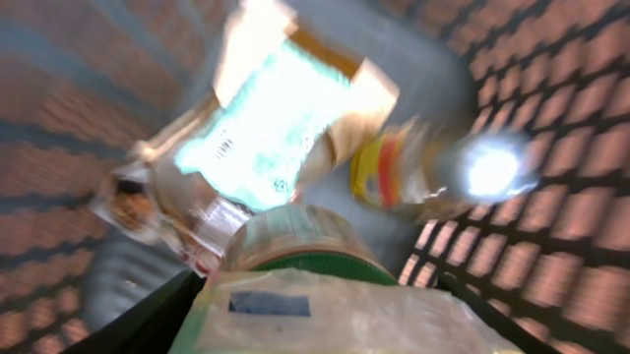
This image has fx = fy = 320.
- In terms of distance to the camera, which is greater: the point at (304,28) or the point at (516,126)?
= point at (304,28)
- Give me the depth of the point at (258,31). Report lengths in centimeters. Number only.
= 27
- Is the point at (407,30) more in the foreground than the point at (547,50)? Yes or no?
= No.
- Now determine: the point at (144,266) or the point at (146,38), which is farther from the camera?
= point at (144,266)
